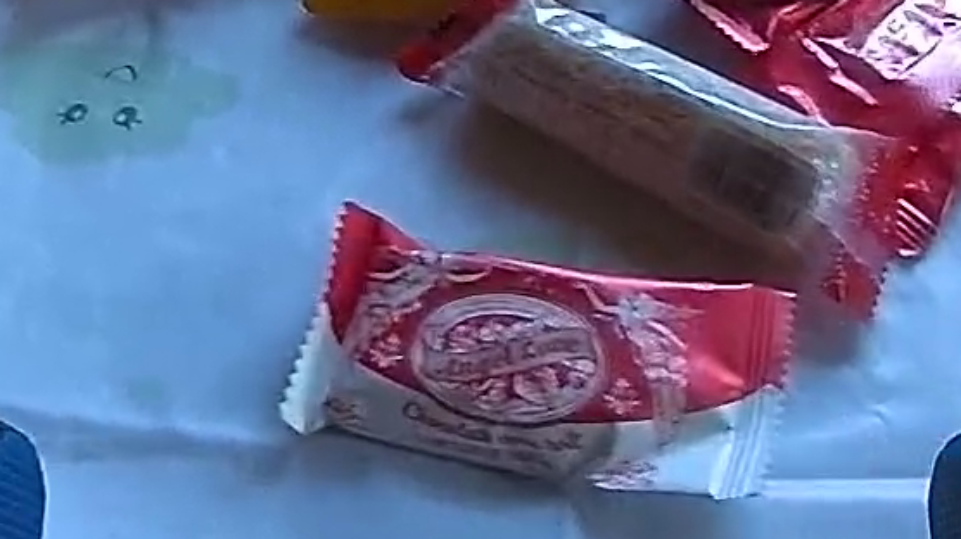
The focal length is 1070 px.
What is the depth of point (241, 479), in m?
0.189
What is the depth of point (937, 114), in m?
0.237
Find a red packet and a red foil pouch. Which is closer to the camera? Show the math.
Red packet: pixel (958, 37), depth ≈ 25.4 cm
Red foil pouch: pixel (469, 356), depth ≈ 19.1 cm
Comparison: 19.1 < 25.4
Closer: red foil pouch
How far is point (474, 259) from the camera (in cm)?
20.2
